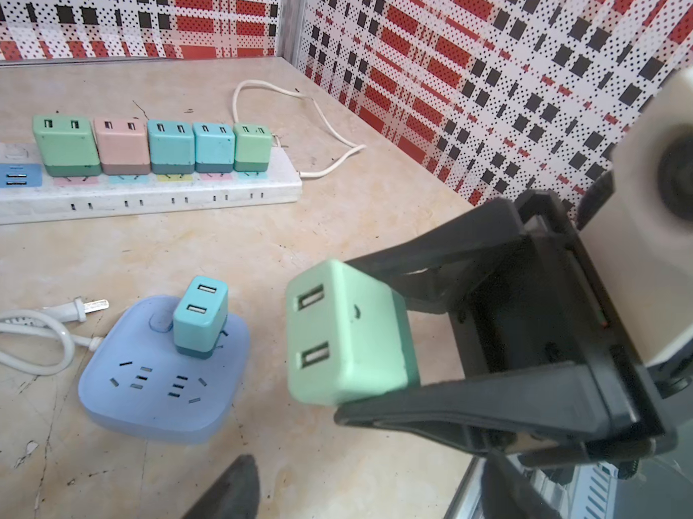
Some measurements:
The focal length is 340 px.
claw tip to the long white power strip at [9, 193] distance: 38.9cm
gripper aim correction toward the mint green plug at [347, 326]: Left by 0.6cm; up by 3.2cm
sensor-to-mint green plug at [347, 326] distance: 10.0cm
